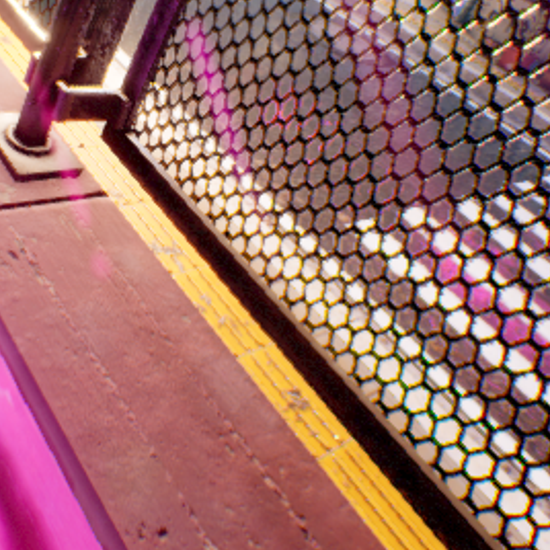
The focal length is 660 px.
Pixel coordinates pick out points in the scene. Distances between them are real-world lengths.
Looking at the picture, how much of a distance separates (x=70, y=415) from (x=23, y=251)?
40 centimetres

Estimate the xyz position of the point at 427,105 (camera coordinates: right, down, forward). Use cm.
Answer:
(173, -203, 797)

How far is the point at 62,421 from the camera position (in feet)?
3.82

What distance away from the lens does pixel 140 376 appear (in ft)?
4.35

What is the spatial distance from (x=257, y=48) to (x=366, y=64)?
1.84 meters

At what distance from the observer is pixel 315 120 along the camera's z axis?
6.08 metres

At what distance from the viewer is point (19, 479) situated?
1.24 meters

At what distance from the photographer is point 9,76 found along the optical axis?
1.85m

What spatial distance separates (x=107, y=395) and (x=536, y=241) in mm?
5635

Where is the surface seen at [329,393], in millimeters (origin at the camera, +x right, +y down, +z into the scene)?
(88, 212, 1396)

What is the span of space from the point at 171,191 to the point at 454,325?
131 inches

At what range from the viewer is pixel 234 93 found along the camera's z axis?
5.70 m

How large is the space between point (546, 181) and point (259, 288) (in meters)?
6.97

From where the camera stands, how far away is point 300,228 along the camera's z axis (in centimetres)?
453

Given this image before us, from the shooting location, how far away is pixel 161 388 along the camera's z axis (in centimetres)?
133

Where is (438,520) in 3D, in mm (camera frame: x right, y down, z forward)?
(253, 393, 1311)

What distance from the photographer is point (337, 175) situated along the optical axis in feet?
17.8
